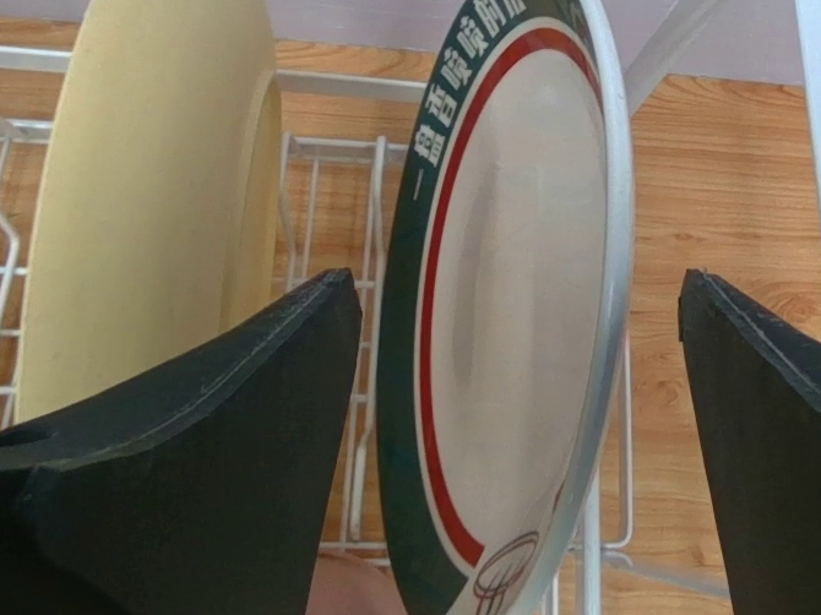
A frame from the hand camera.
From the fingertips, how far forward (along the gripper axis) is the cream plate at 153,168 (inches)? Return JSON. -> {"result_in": 0.8}
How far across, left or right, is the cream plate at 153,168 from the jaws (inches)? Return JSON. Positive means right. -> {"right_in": -2.8}
